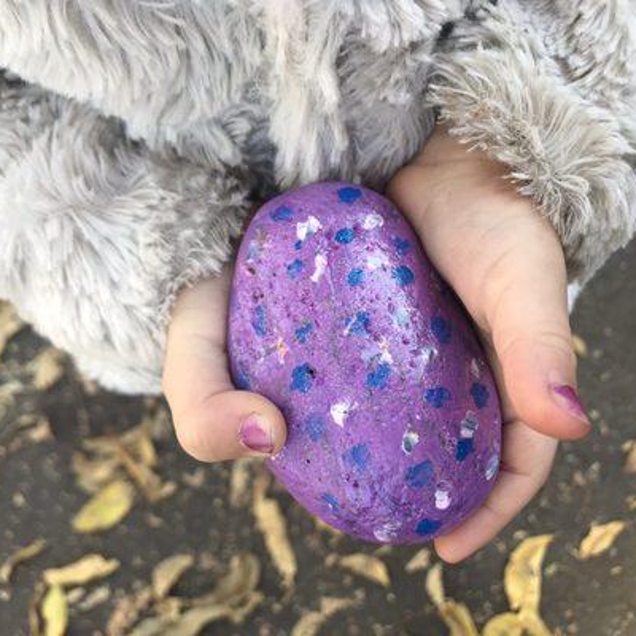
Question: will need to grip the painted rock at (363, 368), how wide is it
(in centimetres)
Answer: Around 5.8cm

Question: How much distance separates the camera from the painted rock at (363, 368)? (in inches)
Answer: Around 15.1in

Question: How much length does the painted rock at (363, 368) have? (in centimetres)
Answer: Around 10.3cm

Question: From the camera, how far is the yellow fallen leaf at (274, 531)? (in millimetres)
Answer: Around 606mm

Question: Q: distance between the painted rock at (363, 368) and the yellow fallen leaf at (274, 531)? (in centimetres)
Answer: Around 23.8cm

